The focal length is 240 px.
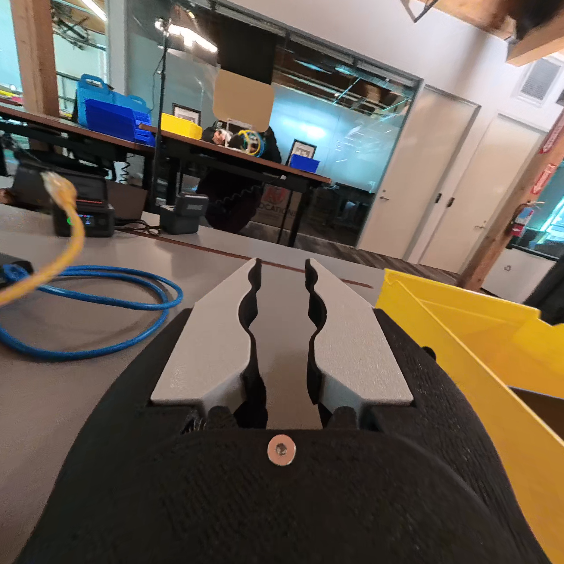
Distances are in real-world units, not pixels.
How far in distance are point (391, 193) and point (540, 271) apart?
2204 millimetres

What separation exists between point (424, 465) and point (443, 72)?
4.731 meters

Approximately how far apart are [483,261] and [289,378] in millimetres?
3654

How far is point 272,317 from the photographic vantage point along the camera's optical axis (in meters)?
0.328

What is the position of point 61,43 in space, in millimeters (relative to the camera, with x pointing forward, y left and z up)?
(3027, 2727, 2946)

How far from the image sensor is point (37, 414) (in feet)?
0.504

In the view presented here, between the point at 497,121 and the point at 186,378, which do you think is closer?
the point at 186,378

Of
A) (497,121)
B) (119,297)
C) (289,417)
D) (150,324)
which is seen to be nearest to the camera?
(289,417)

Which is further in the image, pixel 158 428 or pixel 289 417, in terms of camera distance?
pixel 289 417

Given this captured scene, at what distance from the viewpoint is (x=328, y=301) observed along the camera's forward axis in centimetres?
9.8

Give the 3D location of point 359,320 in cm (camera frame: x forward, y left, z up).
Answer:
(8.8, -2.8, -1.4)

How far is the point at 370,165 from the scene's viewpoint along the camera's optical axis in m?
3.715

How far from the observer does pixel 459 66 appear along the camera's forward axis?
3.198m

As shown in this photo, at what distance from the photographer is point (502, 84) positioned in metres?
3.310

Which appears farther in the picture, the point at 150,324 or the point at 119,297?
the point at 119,297

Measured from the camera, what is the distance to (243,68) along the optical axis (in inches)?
52.11

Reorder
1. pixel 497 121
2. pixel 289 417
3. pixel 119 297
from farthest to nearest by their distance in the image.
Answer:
1. pixel 497 121
2. pixel 119 297
3. pixel 289 417

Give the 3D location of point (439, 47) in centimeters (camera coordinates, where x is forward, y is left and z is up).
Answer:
(309.7, -201.6, 300.4)

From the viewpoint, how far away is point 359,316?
0.295ft

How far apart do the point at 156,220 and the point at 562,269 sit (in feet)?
6.825

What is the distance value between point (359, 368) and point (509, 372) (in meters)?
0.377

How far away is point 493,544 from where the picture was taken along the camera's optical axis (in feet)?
0.126

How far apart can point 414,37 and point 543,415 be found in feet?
14.826
